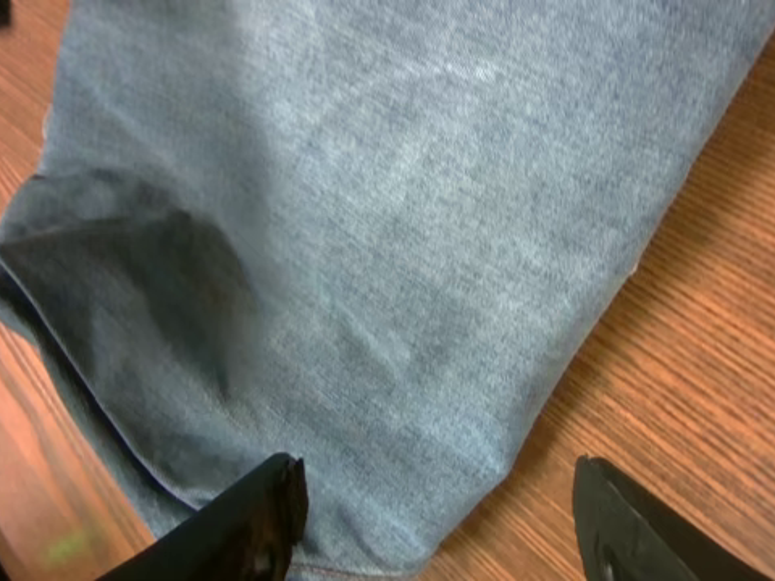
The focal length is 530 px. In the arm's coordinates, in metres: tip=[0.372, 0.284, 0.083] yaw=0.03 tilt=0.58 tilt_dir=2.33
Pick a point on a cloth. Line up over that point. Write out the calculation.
Cloth: at (331, 220)
Going straight down, the gripper lands at: (540, 395)
Gap right in the image ~ -0.083 m
Gap up in the image ~ 0.061 m
Image right, in the arm's axes = (cos(yaw), sin(yaw)) = (cos(0.03), sin(0.03)) = (1.000, 0.030)
Image up, in the arm's axes = (-sin(yaw), cos(yaw)) = (-0.030, 1.000)
Move = gap right * image right + gap up * image up = -0.083 * (1.000, 0.030) + 0.061 * (-0.030, 1.000) = (-0.085, 0.059) m
Target = tip + move = (0.372, 0.284) + (-0.085, 0.059) = (0.287, 0.343) m
Length of the move = sqrt((-0.085)**2 + 0.059**2) = 0.103 m
Already lined up (within 0.02 m)? 0.103 >= 0.02, so no
